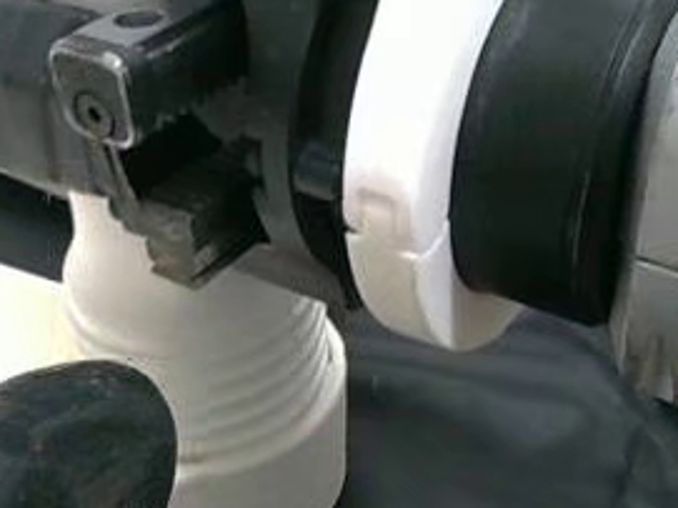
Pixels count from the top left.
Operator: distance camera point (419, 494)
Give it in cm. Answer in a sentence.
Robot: Point (419, 494) lies at roughly 21.4 centimeters from the camera.
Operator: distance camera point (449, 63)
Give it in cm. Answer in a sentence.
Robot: Point (449, 63) lies at roughly 10.3 centimeters from the camera.
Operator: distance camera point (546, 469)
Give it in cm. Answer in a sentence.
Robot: Point (546, 469) lies at roughly 22.0 centimeters from the camera.
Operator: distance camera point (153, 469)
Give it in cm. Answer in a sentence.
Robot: Point (153, 469) lies at roughly 9.5 centimeters from the camera.
